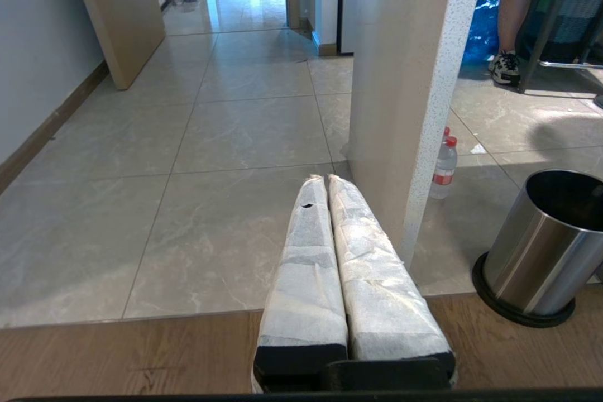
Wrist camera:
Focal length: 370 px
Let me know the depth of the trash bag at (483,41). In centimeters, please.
208.1cm

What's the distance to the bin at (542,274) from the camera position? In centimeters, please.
76.5cm

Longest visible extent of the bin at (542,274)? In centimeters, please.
36.5cm

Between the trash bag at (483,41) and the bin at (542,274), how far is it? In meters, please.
1.805m

